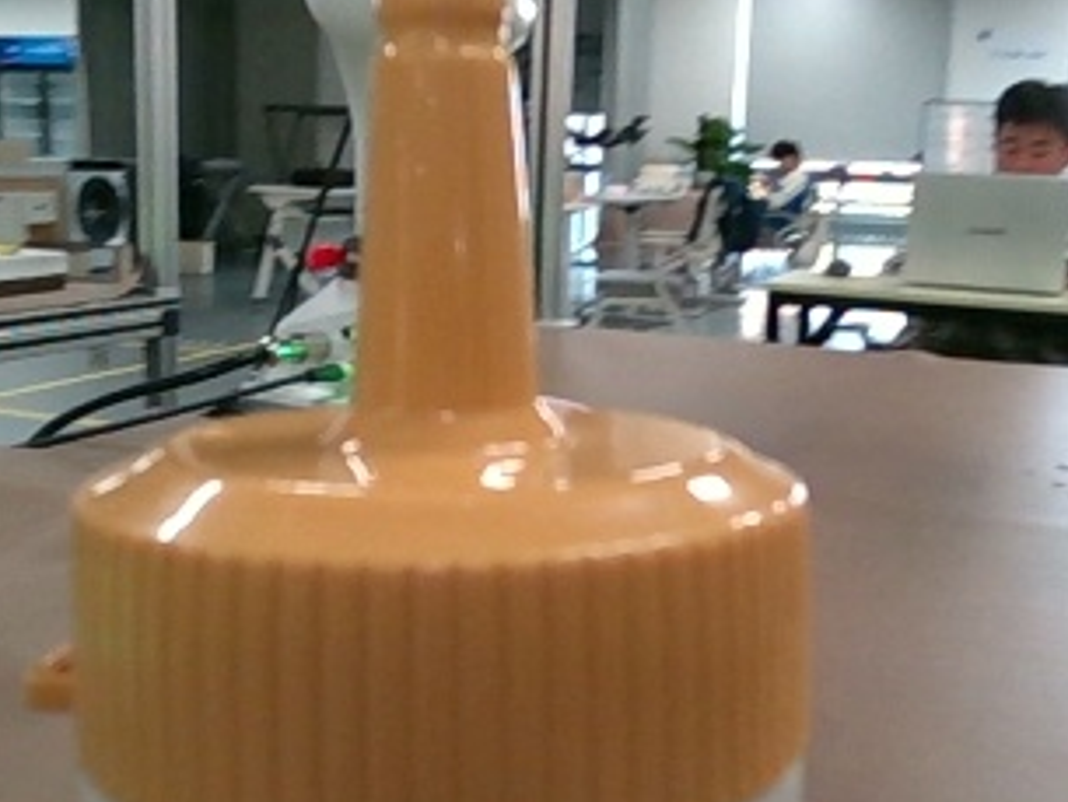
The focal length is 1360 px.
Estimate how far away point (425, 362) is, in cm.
9.0
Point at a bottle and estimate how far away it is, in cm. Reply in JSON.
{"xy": [442, 656], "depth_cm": 7.3}
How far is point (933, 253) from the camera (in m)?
2.626
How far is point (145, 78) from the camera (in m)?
1.912
